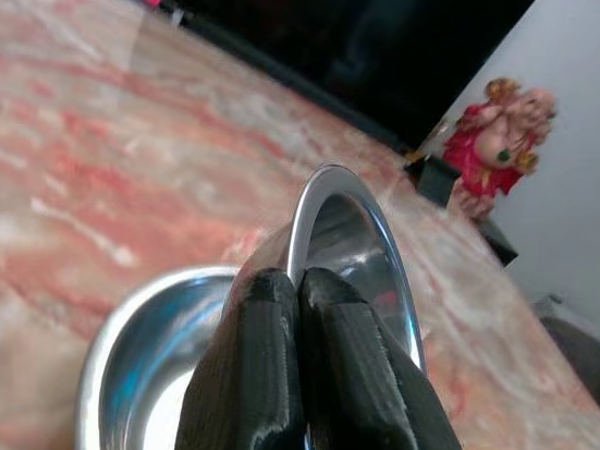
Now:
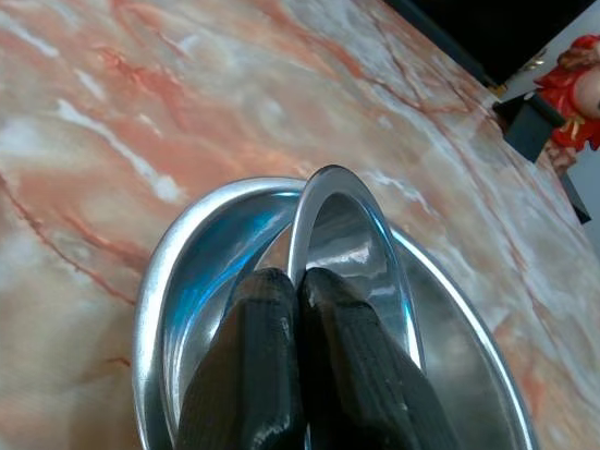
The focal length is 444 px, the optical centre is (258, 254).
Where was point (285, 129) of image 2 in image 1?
[219, 203]
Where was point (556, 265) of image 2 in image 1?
[475, 291]
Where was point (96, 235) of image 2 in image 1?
[69, 296]
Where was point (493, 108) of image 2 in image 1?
[405, 168]
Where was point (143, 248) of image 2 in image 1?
[108, 304]
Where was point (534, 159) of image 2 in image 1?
[444, 206]
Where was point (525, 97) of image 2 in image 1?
[425, 158]
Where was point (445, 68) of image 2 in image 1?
[358, 141]
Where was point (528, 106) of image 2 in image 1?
[430, 164]
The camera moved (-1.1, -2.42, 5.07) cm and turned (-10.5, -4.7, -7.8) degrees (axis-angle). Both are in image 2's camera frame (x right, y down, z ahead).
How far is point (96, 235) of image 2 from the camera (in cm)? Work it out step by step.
Same point in image 1: (69, 296)
Lens distortion: small
With the camera's turn undone = (69, 296) rotated by (10.5, 4.7, 7.8) degrees = (112, 192)
Shift in y = 192 - 235 = -43 px
Pixels from centre = 192 - 254 = -62 px
Depth = (focal length * move down - pixels from centre * move ahead) / shift = (444 * (-2.42) - (-62) * 5.07) / (-43) = (-1074.48 - (-314.34)) / (-43) = -760.14 / (-43) = 17.7 cm
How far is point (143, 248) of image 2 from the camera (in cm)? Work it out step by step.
Same point in image 1: (108, 304)
Lens distortion: small
With the camera's turn undone = (108, 304) rotated by (10.5, 4.7, 7.8) degrees = (148, 204)
Shift in y = 204 - 248 = -44 px
Pixels from centre = 204 - 254 = -50 px
Depth = (focal length * move down - pixels from centre * move ahead) / shift = (444 * (-2.42) - (-50) * 5.07) / (-44) = (-1074.48 - (-253.5)) / (-44) = -820.98 / (-44) = 18.7 cm
